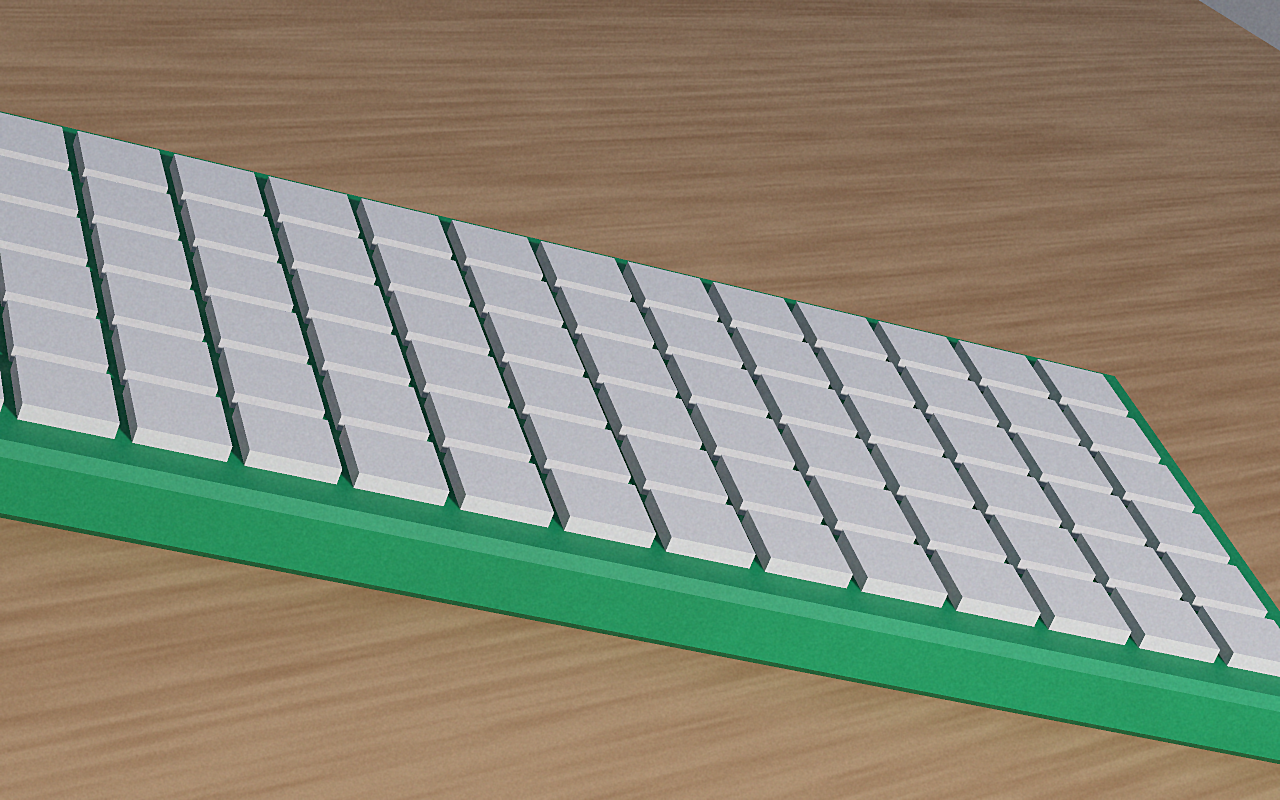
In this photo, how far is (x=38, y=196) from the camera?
0.61m

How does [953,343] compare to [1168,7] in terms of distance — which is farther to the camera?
[1168,7]

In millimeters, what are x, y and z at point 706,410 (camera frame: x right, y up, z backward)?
(12, -2, -629)

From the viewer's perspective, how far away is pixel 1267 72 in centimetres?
104.2

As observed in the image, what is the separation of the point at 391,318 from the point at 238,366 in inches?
2.06

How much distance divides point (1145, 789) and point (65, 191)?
0.727ft

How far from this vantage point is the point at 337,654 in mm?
539

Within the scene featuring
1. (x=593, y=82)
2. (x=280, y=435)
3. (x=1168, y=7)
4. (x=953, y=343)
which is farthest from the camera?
(x=1168, y=7)

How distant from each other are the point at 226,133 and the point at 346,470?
0.532 ft

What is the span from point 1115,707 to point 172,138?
0.750ft

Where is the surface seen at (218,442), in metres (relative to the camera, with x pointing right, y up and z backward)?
(-0.069, -0.007, -0.549)

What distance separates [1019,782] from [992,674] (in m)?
0.02

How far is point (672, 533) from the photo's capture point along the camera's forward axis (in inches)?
22.83

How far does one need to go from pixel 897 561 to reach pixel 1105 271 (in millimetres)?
244

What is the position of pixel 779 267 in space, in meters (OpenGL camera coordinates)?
(0.031, 0.030, -0.753)

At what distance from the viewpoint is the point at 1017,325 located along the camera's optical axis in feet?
2.54

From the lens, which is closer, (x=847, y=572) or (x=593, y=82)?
(x=847, y=572)

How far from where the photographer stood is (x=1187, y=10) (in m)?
1.07

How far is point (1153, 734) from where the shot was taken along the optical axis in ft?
2.01

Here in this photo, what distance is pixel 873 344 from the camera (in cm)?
68.7

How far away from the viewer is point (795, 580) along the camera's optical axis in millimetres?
588

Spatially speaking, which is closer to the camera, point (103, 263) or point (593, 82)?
point (103, 263)

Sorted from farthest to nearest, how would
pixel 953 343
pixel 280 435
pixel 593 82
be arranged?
pixel 593 82 → pixel 953 343 → pixel 280 435
